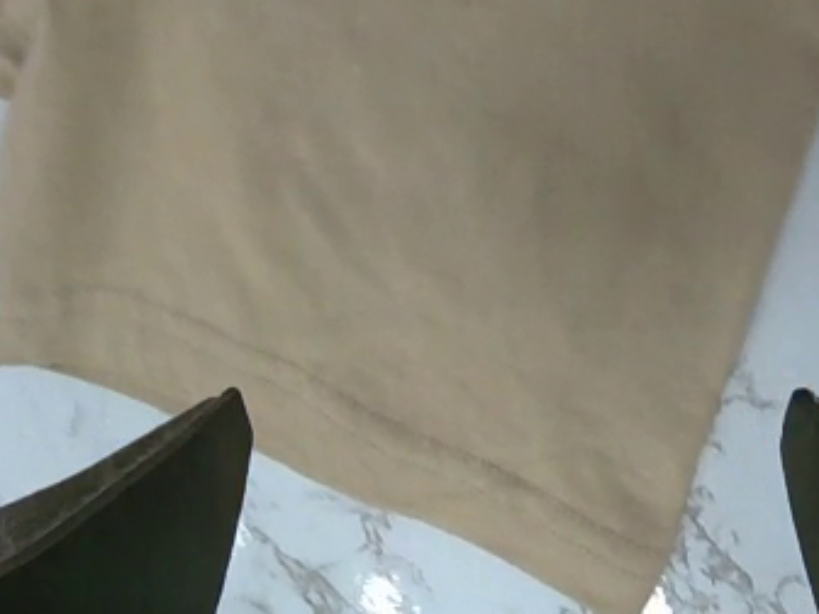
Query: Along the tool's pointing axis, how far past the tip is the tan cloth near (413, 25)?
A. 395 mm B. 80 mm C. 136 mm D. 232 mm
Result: B.
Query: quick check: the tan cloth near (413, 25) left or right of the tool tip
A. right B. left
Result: B.
